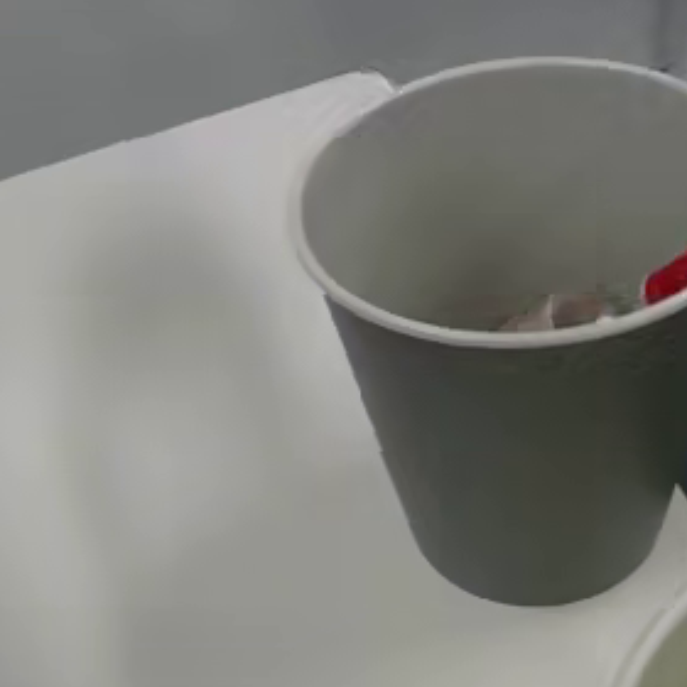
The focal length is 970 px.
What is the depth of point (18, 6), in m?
1.60
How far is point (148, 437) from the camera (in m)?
0.68
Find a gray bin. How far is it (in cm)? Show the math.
Position in the image: (425, 219)
Endpoints: (417, 542), (581, 59)
Size in the image = sqrt((581 - 417)^2 + (542 - 59)^2) = 510 px
Actual size ≈ 27.1 cm
Distance = focal length * actual size / size in the image = 970 * 27.1 / 510 = 51.5 cm
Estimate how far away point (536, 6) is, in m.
1.95
